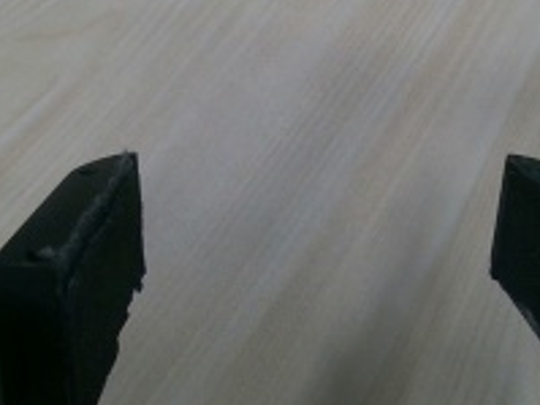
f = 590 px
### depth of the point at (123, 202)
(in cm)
9

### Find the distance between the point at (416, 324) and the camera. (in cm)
14

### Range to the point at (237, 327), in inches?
6

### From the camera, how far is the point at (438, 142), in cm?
17

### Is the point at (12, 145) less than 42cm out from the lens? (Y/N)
Y

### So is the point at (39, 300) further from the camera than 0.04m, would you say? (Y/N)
Y

